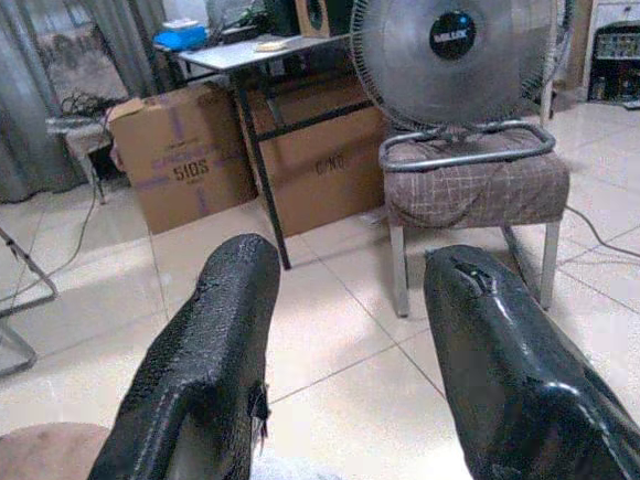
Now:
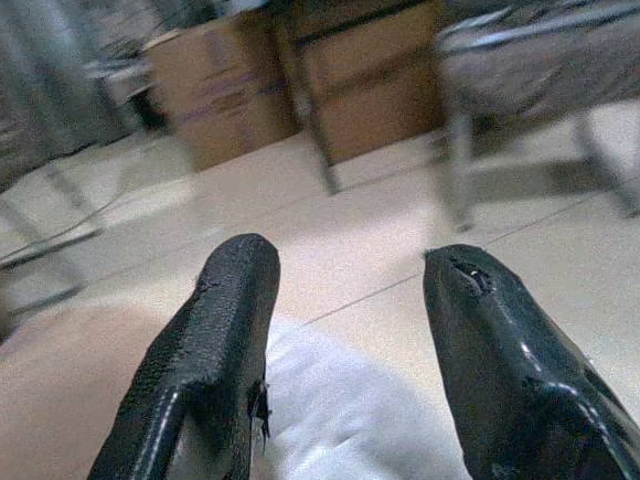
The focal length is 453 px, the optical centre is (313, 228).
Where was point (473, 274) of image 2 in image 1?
on the gripper
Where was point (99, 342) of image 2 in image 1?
[76, 472]
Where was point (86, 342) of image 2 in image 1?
[63, 471]
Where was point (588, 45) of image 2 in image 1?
[501, 178]
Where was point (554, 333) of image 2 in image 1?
on the gripper
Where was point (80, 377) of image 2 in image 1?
out of view
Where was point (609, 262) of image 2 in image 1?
hidden
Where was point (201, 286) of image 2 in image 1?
on the gripper
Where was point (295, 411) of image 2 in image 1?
out of view
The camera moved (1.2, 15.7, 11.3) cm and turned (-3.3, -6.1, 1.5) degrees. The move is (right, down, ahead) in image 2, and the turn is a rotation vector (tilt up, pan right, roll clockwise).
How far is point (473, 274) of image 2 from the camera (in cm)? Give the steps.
Match in image 1: it moves with the camera, so can't triangulate
Depth by eye ≈ 7.9 cm
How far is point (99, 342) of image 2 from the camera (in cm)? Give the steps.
Match in image 1: (76, 472)
Lens distortion: small
With the camera's turn undone = (76, 472) rotated by (3.3, 6.1, -1.5) degrees = (146, 434)
Parallax in y = 434 - 342 = 92 px
Pixels from centre = 434 - 228 = 206 px
Depth = (focal length · move down - pixels from centre · move ahead) / parallax = (453 · 15.7 - 206 · 11.3) / 92 = (7112.1 - 2327.8) / 92 = 4784.3 / 92 = 52.0 cm
